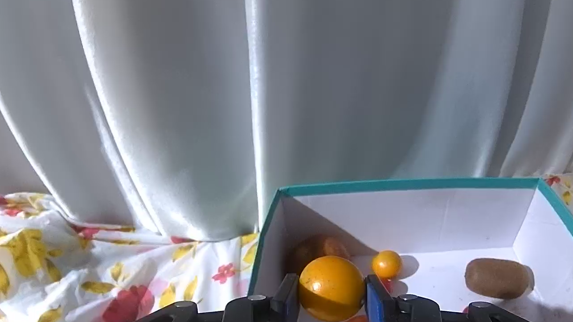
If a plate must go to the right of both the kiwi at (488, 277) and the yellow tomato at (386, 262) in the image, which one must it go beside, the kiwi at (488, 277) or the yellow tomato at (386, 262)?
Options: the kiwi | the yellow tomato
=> the kiwi
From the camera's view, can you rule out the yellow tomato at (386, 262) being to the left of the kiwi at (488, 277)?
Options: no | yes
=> no
